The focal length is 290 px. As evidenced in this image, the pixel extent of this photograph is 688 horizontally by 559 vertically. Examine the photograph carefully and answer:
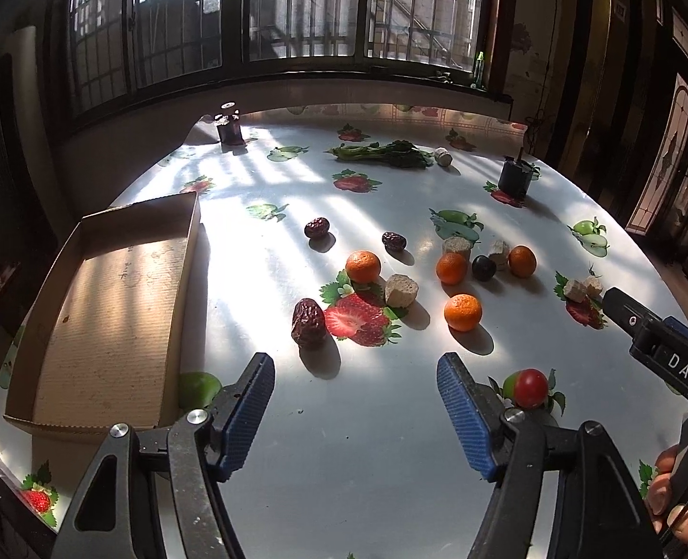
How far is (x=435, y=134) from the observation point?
63.3cm

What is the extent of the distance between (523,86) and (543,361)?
4.953 ft

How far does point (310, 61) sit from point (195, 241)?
1266 mm

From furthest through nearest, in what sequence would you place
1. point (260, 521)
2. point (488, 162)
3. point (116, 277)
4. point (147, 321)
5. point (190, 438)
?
point (488, 162) > point (116, 277) > point (147, 321) > point (260, 521) > point (190, 438)

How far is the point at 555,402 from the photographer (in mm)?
182

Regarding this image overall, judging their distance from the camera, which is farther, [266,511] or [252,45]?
[252,45]

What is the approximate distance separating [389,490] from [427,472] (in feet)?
0.093

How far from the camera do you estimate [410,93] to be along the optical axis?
1.104 meters

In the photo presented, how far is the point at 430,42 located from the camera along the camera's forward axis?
1026 mm

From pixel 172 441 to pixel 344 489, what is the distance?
0.132 m

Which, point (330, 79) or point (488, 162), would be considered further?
point (330, 79)

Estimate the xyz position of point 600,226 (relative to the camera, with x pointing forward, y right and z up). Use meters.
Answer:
(0.352, 0.442, 0.093)

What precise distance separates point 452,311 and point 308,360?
12.3 centimetres

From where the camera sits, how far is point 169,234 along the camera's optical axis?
321 millimetres

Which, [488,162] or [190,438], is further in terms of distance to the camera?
[488,162]

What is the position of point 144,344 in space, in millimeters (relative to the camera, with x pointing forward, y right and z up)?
(213, -179, -57)

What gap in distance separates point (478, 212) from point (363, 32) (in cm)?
121.1

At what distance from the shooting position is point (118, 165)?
1225mm

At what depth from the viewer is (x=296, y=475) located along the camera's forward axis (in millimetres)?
155

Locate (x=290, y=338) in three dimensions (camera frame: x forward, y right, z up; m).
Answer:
(0.232, -0.044, -0.048)

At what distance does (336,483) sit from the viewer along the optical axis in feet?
0.497

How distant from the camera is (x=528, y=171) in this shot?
1.337 feet

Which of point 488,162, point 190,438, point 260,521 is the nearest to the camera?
point 190,438
